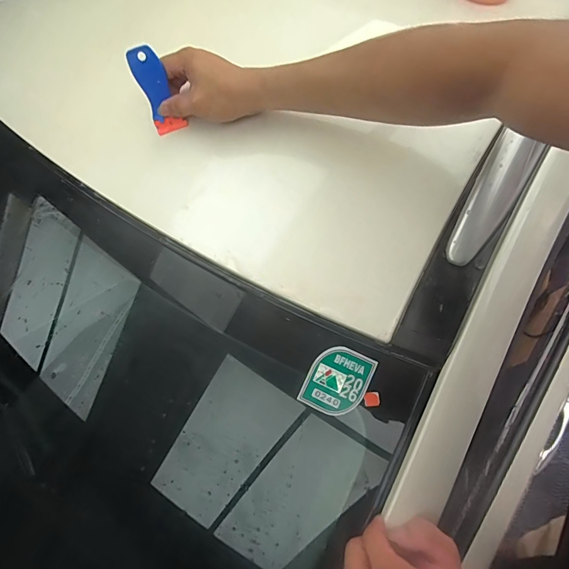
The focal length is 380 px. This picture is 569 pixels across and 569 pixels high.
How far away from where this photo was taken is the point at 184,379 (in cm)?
39.7

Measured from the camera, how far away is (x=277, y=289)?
0.396m

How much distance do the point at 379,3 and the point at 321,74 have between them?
84.6cm

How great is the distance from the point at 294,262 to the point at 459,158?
0.221 metres

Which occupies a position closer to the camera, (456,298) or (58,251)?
(456,298)

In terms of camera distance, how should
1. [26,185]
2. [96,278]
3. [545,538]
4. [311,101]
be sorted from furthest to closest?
[545,538] → [26,185] → [96,278] → [311,101]

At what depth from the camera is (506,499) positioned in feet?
2.442

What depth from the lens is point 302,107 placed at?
1.377 feet

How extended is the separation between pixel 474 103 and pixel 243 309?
281 millimetres

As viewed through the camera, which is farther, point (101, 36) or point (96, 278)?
point (101, 36)

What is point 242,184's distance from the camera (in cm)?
43.4

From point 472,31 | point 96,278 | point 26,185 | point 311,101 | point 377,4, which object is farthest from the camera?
point 377,4

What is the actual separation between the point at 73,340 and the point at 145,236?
14.3 centimetres

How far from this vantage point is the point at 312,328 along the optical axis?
386 millimetres

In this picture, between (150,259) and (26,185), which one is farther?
(26,185)

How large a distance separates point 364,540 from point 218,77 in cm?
47.7

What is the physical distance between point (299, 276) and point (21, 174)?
432 mm

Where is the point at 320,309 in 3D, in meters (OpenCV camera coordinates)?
(0.036, 0.026, 0.385)

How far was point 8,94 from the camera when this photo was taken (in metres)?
0.618

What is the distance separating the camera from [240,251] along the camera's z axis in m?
0.414

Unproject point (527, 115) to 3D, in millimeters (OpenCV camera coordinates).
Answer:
(179, -124, 277)

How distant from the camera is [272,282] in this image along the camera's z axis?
399 millimetres

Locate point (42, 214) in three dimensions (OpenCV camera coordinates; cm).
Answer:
(-31.8, -9.2, 49.5)
